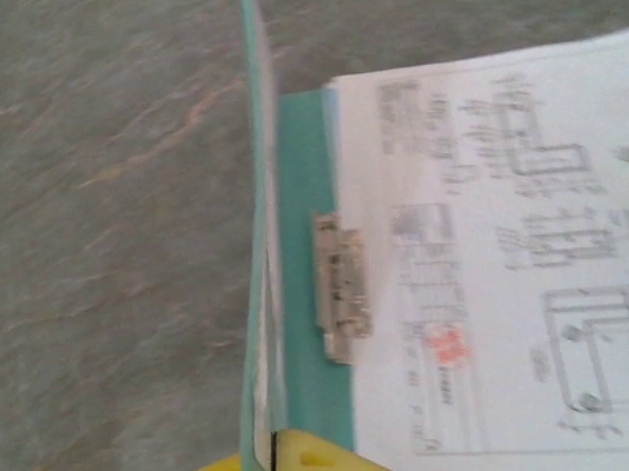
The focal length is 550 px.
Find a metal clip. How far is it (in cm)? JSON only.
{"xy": [342, 290], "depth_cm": 32.1}
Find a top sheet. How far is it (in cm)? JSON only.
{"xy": [523, 191], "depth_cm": 32.2}
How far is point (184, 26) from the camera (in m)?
0.453
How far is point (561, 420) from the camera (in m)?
0.266
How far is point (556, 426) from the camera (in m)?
0.265
